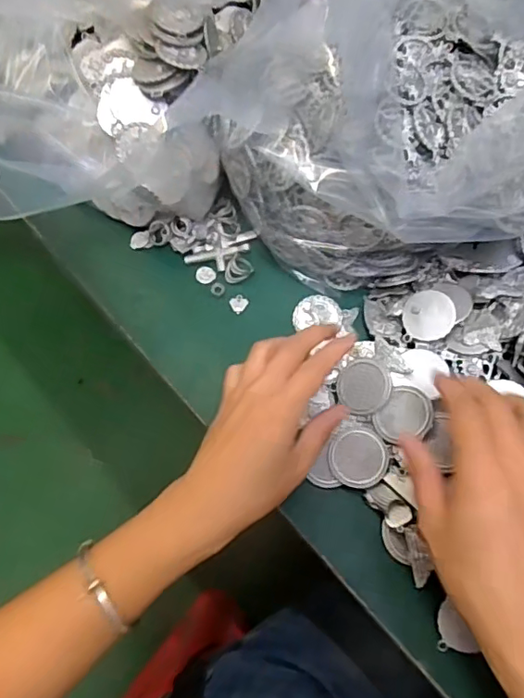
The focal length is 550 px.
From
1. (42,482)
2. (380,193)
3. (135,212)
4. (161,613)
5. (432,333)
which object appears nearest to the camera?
(380,193)

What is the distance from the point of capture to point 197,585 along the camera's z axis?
97.1cm

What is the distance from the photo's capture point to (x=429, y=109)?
13.85 inches

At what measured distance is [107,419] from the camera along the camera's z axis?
1.140 m

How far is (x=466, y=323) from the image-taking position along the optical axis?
0.398 m

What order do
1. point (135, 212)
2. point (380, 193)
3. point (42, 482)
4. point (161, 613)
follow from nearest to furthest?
point (380, 193) → point (135, 212) → point (161, 613) → point (42, 482)

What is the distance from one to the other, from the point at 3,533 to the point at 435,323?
3.333 feet

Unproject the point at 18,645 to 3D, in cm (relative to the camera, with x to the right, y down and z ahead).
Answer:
(-13.5, 16.5, 30.6)

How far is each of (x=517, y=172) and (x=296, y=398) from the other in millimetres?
207

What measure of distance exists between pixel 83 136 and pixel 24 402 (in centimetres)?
86.3

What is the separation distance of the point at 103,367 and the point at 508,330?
930 millimetres

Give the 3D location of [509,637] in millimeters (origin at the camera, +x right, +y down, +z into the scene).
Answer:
(116, 135, 259)

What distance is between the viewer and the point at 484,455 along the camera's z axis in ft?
0.918

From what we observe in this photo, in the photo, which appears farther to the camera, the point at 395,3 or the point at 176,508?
the point at 395,3

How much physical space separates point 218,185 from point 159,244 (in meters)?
0.068

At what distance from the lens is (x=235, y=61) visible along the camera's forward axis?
0.395m

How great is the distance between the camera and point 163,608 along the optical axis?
978 mm

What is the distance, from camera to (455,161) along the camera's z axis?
34.7cm

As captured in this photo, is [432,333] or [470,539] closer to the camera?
[470,539]

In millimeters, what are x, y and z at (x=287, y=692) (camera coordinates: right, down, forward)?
(20, 266, 425)

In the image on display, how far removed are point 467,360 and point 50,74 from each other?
39.7 centimetres

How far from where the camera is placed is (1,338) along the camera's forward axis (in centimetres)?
122.0

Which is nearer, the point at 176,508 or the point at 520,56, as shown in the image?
the point at 176,508
